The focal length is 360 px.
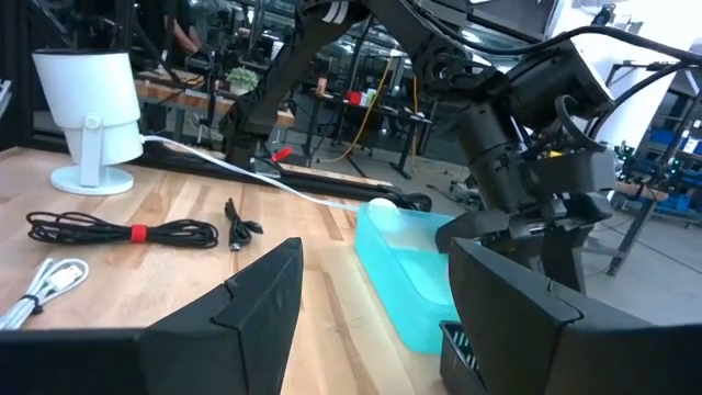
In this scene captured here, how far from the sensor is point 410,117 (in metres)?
4.34

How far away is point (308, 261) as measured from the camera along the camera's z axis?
481 millimetres

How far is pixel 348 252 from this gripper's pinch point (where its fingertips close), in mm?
429

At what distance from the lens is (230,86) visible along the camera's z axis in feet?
5.23

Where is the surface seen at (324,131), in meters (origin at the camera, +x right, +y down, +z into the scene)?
(-0.318, -0.818, 4.574)

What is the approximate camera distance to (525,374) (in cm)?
7.1

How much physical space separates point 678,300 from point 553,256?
12.394ft

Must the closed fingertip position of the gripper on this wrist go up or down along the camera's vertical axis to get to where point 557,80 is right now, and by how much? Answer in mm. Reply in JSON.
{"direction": "up", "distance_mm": 114}

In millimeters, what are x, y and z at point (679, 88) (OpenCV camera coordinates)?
(3753, -1211, 4014)

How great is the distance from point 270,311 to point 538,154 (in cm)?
30.1

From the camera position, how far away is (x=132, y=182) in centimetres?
55.8

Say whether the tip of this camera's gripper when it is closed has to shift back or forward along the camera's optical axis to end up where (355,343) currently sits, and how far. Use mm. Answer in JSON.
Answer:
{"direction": "forward", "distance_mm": 248}

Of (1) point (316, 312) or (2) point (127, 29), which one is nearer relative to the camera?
(1) point (316, 312)

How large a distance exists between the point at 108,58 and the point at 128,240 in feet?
0.78

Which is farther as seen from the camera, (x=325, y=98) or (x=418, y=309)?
(x=325, y=98)

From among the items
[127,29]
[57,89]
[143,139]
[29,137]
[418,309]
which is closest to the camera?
[418,309]

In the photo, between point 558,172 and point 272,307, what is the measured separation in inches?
11.48

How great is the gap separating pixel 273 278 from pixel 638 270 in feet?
14.50

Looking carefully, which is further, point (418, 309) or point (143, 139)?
point (143, 139)

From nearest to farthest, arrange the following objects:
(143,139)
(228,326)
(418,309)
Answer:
(228,326) → (418,309) → (143,139)

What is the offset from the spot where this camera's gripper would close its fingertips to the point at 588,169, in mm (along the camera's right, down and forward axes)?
(185, -39, 180)

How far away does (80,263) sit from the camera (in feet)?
1.14

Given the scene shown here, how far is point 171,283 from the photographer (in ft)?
1.22

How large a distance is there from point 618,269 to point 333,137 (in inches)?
130.82

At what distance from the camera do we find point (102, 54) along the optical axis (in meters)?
0.45

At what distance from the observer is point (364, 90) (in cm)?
434.7

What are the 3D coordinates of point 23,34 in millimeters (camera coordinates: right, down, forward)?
(-502, -247, 546)
